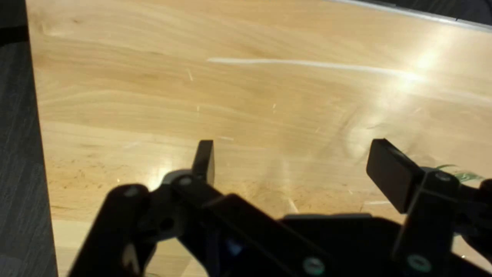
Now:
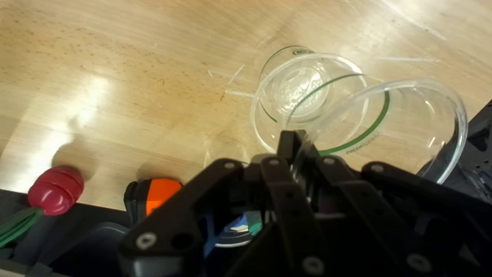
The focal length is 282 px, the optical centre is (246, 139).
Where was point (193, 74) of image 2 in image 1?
[336, 195]
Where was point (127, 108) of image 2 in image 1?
hidden
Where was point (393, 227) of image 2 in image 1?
on the gripper
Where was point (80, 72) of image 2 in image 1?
hidden
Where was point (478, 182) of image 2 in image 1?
out of view
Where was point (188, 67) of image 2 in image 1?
[331, 191]
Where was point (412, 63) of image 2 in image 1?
out of view
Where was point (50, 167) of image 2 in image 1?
out of view
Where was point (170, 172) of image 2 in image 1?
out of view
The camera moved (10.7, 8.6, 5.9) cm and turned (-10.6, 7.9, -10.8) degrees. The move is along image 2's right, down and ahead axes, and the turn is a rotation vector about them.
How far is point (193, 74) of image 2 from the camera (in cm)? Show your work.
Same point in image 1: (336, 195)
Lens distortion: small
Corrected for the turn = (336, 195) rotated by (10.6, -7.9, 10.8) degrees = (287, 153)
Parallax in x = 287 - 193 = 94 px
Pixels from centre = 287 - 246 = 41 px
Depth = (focal length * move right - pixels from centre * move ahead) / parallax = (282 * 10.7 - 41 * 5.9) / 94 = (3017.4 - 241.9) / 94 = 2775.5 / 94 = 29.5 cm
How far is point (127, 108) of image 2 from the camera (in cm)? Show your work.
Same point in image 1: hidden, so can't triangulate
Estimated depth ≈ 31.4 cm
